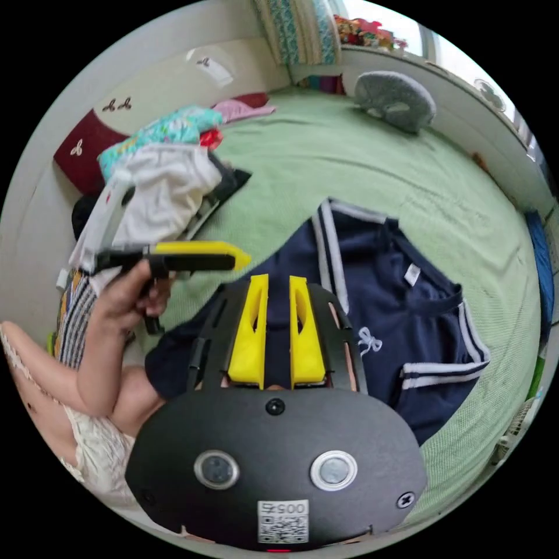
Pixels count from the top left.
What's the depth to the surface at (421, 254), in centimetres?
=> 22.4cm.
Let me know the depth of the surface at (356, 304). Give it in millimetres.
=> 228mm.
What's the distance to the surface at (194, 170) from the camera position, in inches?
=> 8.2in.
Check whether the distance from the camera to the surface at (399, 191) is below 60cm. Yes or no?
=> Yes.
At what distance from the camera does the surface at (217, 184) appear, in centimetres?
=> 23.5cm.
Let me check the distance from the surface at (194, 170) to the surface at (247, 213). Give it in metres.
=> 0.138m.
